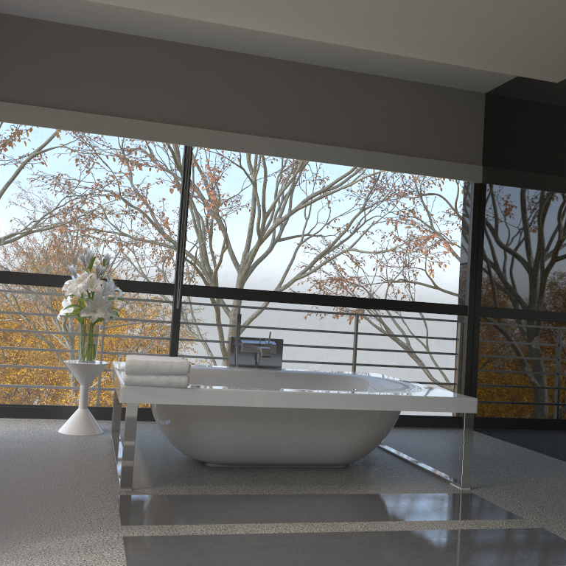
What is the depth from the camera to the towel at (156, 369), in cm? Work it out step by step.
Opposite edges: (124, 369), (189, 372)
True span across the line of sight ≈ 33.2 cm
Span in the image = √((189 − 124)² + (372 − 369)²) = 65 px
Focal length ≈ 650 px
Distance = focal length × true span ÷ span in the image = 650 × 33.2 ÷ 65 = 332.0 cm
